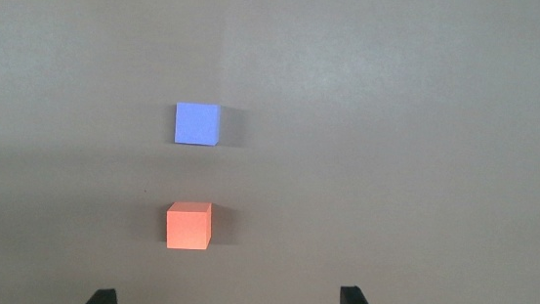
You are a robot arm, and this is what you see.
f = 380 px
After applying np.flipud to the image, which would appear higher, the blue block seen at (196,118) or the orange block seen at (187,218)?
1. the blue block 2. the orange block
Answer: 2. the orange block
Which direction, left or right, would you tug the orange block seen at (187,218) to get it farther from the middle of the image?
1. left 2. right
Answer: 1. left
